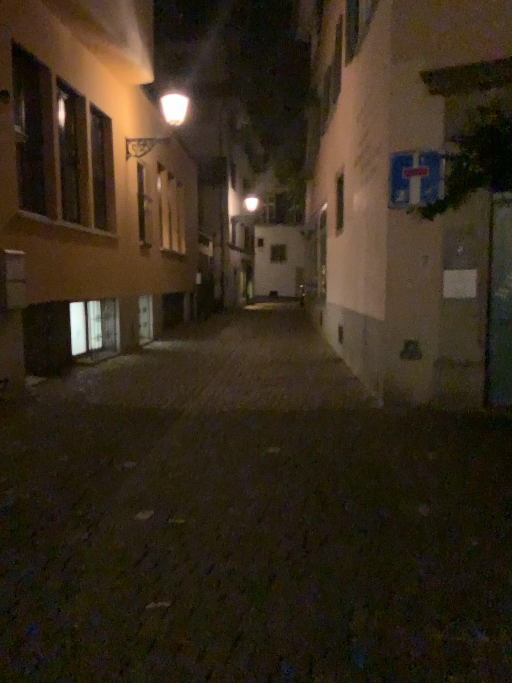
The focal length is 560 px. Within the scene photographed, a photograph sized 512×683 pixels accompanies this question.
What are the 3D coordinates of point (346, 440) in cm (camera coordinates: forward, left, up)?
(471, -77, -89)

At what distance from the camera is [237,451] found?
14.8 feet

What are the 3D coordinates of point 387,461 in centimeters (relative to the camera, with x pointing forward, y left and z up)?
(417, -98, -95)

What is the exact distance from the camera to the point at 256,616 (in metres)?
2.40

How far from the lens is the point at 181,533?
10.3ft

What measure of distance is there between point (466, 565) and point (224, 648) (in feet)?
4.21

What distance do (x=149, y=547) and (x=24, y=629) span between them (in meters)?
0.79

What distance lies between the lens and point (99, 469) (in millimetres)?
4125

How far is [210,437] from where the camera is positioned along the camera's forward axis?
4.90 meters

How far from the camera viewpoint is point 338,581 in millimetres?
2646

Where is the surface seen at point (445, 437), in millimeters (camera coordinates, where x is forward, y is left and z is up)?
(4645, -1580, -859)

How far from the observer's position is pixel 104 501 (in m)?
3.57

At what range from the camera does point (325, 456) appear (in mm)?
4336

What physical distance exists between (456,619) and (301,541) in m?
0.90

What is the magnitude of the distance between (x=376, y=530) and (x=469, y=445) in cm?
166

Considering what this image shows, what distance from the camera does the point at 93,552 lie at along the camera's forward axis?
2.94m
